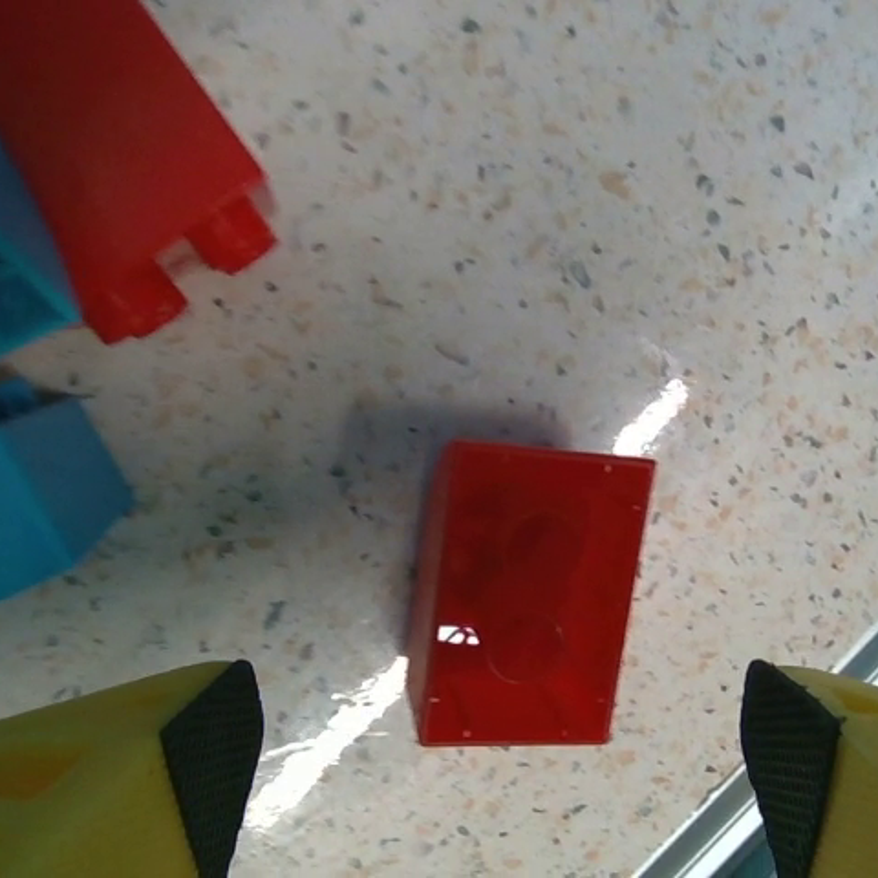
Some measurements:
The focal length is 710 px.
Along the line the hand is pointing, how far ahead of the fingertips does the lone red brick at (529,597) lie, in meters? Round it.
0.02 m from the fingertips.
